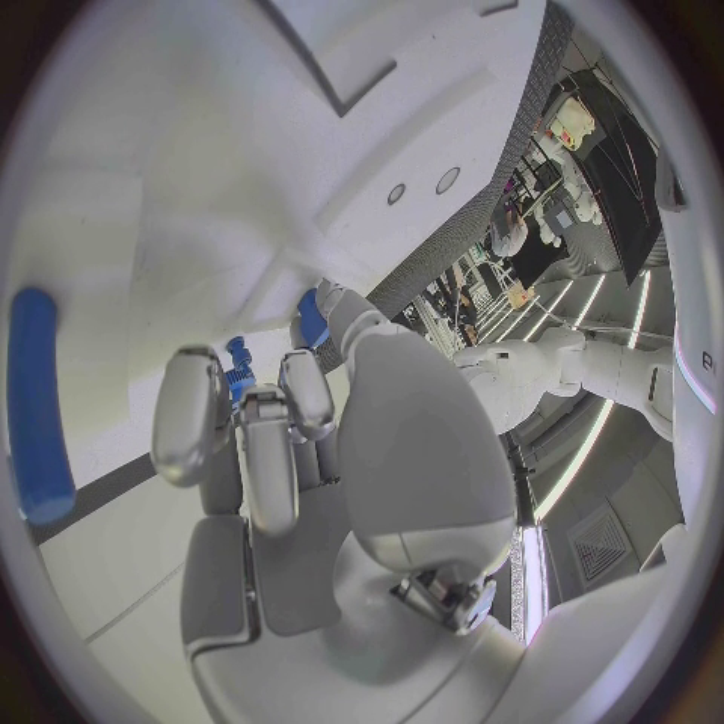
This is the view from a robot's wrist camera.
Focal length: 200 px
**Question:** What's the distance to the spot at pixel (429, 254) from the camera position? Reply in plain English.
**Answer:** The camera is 0.294 m from the spot at pixel (429, 254).

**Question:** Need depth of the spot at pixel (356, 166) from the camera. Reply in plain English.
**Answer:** Its depth is about 0.076 m.

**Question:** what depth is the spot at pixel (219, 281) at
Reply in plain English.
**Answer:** Maybe 0.078 m.

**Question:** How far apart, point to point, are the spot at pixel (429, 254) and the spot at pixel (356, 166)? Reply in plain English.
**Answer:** Just about 0.256 m.

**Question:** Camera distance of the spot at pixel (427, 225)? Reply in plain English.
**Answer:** That's 0.175 m.

